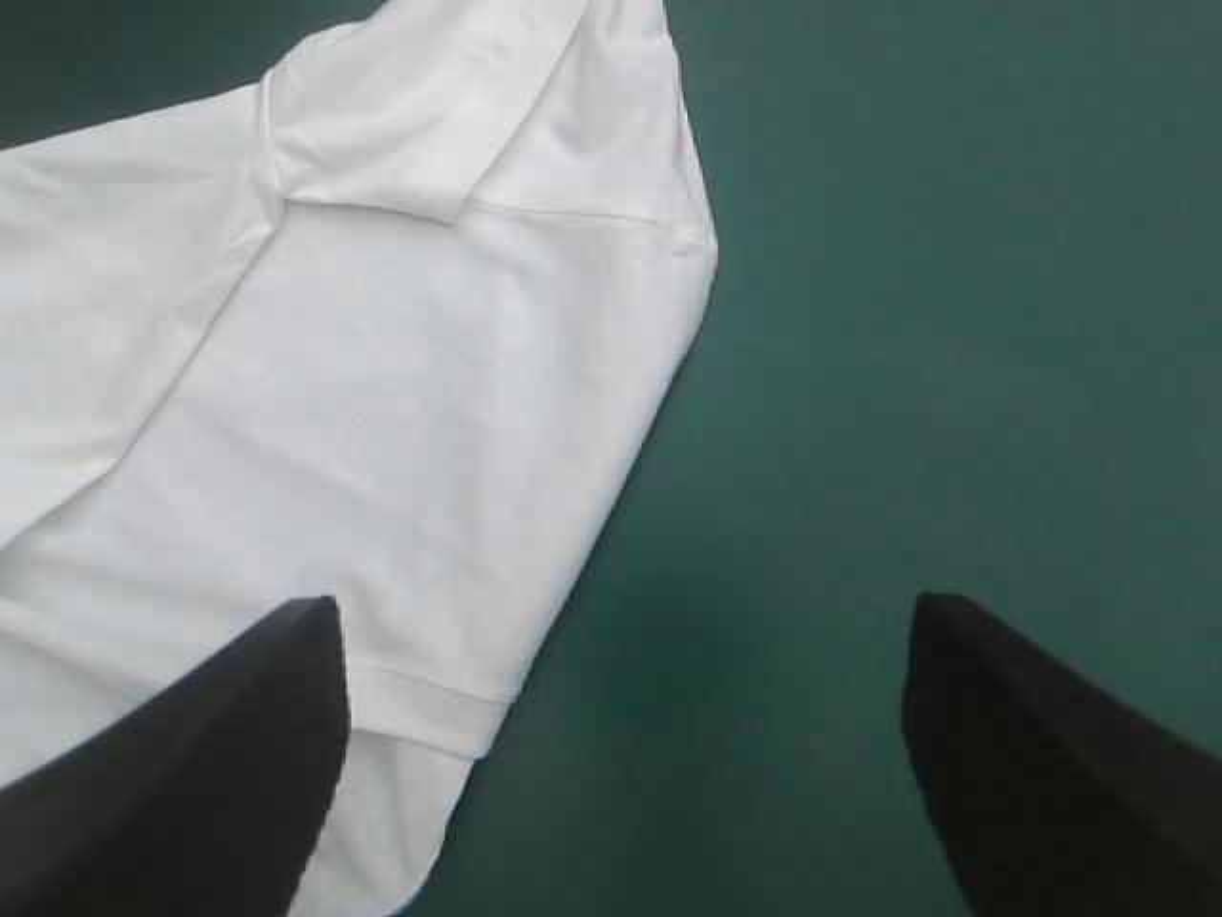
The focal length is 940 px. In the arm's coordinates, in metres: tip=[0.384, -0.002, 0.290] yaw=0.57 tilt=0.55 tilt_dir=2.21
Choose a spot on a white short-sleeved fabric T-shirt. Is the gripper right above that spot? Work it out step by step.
White short-sleeved fabric T-shirt: pixel (350, 319)
Spot straight below the gripper: (636, 619)
Error right in the picture ~ -0.107 m
Error up in the picture ~ 0.107 m
Picture right, in the arm's axes = (cos(yaw), sin(yaw)) = (cos(0.57), sin(0.57)) = (0.842, 0.540)
Picture up, in the arm's axes = (-sin(yaw), cos(yaw)) = (-0.540, 0.842)
Move = error right * picture right + error up * picture up = -0.107 * (0.842, 0.540) + 0.107 * (-0.540, 0.842) = (-0.148, 0.032) m
New position = tip + move = (0.384, -0.002) + (-0.148, 0.032) = (0.236, 0.030) m
Distance to move = sqrt((-0.148)**2 + 0.032**2) = 0.151 m
Lined up (within 0.02 m)? 0.151 >= 0.02, so no
